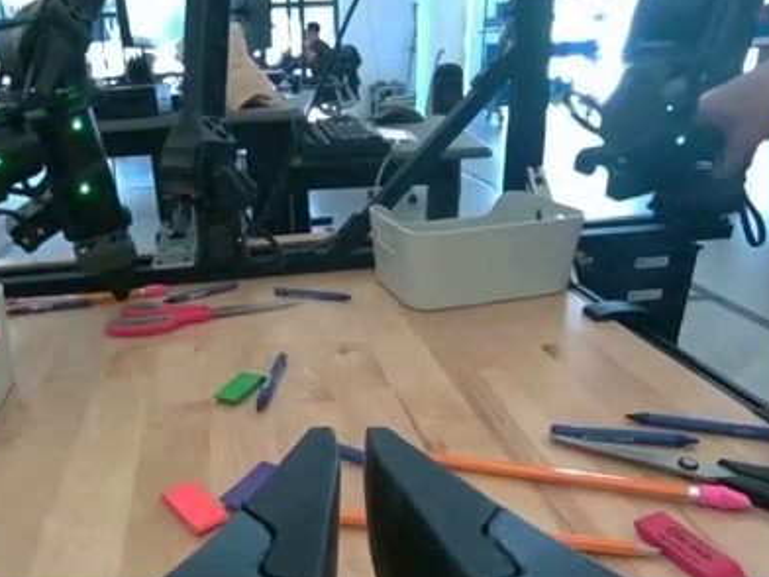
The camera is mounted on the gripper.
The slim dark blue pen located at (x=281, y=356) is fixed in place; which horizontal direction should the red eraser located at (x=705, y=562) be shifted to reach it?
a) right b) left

b

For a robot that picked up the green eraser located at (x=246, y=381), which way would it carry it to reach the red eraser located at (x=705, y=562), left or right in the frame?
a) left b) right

b

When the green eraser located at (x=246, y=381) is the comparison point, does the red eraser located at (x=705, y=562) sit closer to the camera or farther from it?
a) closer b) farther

a

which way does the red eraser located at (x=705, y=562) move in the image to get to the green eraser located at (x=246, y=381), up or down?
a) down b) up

b

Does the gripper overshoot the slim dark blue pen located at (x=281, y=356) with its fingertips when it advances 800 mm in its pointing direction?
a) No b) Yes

b

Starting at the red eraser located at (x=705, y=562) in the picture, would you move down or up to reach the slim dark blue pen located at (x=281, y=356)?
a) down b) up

b

